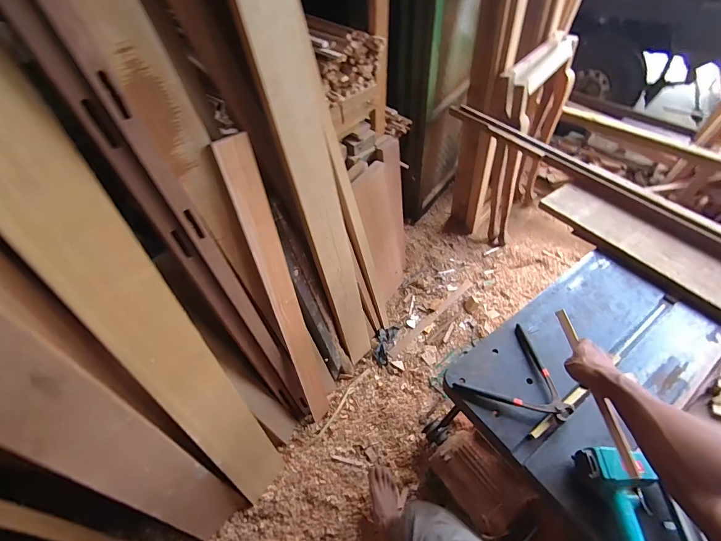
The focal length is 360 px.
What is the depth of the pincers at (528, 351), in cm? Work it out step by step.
Opposite edges: (451, 385), (572, 411)
True span: about 25.5 cm
Apparent span = sqrt((572 - 451)^2 + (411 - 385)^2) = 124 px
Depth = focal length * true span / apparent span = 360 * 25.5 / 124 = 74.0 cm
